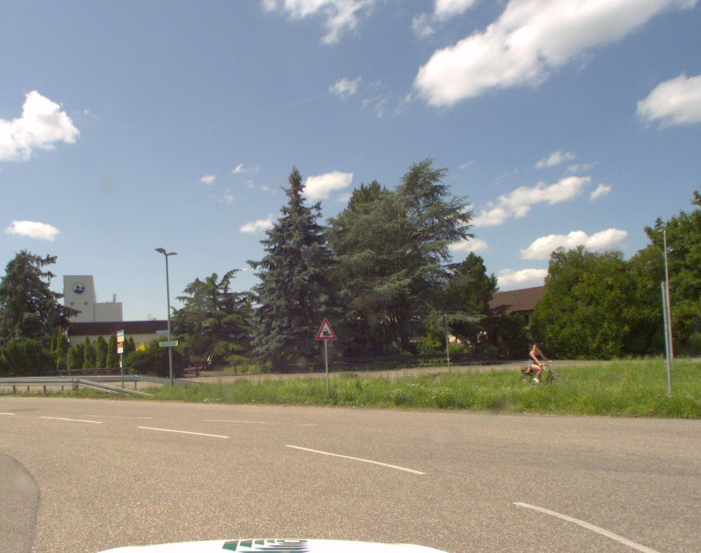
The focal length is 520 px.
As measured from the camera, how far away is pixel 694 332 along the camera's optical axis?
46.2m

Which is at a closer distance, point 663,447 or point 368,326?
point 663,447

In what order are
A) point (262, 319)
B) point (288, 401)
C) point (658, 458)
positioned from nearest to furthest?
point (658, 458)
point (288, 401)
point (262, 319)

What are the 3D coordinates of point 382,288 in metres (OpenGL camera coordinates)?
(2.04, -0.94, -40.53)

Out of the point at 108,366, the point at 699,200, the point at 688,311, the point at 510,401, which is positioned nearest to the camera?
the point at 510,401

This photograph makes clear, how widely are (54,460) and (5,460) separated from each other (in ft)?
2.73

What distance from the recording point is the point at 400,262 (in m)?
46.7

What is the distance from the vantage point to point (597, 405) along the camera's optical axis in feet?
44.3

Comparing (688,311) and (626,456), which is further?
(688,311)

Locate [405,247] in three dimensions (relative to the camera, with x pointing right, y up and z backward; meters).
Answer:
(3.73, 2.02, -41.46)

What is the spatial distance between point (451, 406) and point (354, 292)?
27.7 metres

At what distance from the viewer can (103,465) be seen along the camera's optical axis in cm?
667

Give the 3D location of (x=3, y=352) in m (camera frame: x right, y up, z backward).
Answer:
(-24.11, -4.96, -32.13)

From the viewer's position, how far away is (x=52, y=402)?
60.7 feet

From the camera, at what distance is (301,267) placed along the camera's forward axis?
36.5 metres

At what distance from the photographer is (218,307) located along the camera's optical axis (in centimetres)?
5772

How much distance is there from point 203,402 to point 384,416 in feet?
24.4

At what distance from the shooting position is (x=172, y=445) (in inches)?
333

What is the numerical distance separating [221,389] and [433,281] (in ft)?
102

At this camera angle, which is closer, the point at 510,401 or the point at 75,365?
the point at 510,401

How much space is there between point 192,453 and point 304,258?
2937 centimetres

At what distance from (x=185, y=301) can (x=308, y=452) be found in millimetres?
52694

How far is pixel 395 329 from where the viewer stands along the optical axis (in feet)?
153
